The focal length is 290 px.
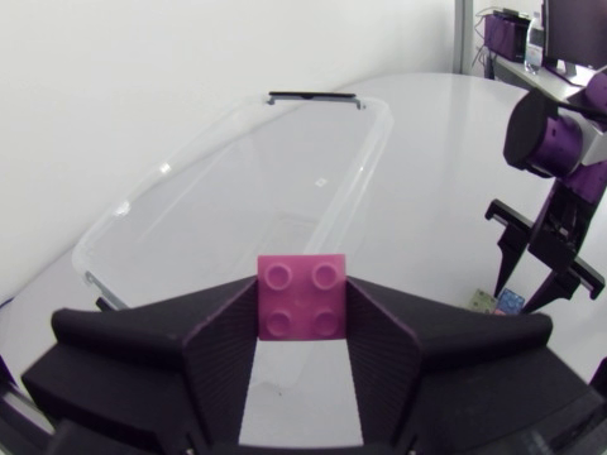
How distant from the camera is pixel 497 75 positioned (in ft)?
3.417

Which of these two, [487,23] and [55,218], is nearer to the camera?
[55,218]

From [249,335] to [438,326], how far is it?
0.179 feet

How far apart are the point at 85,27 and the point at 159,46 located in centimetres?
15.6

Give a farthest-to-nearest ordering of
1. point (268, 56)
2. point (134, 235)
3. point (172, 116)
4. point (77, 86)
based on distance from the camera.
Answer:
point (268, 56) → point (172, 116) → point (77, 86) → point (134, 235)

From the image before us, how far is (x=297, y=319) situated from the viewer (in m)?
0.092

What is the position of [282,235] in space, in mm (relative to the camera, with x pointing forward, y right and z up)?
(398, -29, -12)

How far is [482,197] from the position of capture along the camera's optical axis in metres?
0.387

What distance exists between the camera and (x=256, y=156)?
0.358 metres

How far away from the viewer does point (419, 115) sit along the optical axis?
585 millimetres

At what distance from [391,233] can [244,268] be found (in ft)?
0.653

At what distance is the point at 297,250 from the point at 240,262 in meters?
0.077

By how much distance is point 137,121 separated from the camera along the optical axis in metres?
0.451

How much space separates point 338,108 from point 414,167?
0.236 m

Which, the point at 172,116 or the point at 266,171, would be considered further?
the point at 172,116

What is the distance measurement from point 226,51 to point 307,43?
0.229 meters

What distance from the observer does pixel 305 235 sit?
392 millimetres

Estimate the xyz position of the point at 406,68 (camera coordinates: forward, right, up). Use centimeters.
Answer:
(94.3, 40.6, 61.2)

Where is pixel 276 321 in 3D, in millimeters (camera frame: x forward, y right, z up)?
(92, -9, -31)

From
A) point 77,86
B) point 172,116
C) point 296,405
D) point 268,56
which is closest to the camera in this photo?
point 296,405

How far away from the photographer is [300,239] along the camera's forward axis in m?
0.389

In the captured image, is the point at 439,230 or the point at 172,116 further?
the point at 172,116

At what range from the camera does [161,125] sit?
490mm
